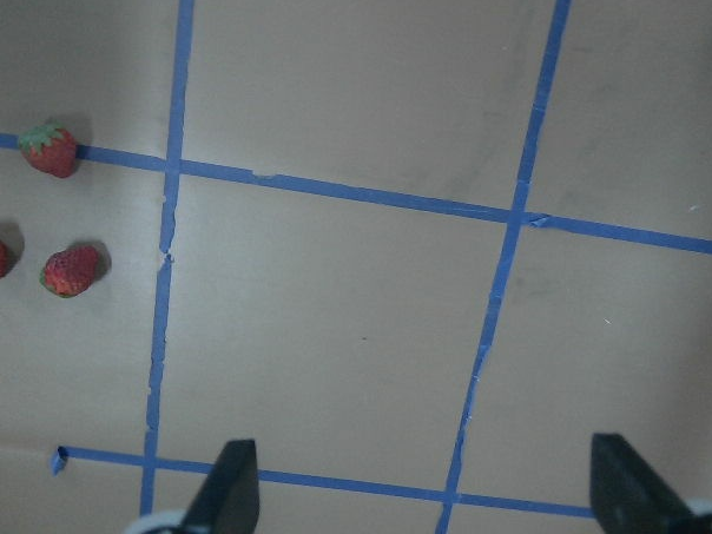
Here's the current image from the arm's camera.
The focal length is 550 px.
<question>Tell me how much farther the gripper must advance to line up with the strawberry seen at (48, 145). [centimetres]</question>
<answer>about 19.2 centimetres</answer>
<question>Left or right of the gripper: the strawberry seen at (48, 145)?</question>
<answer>left</answer>
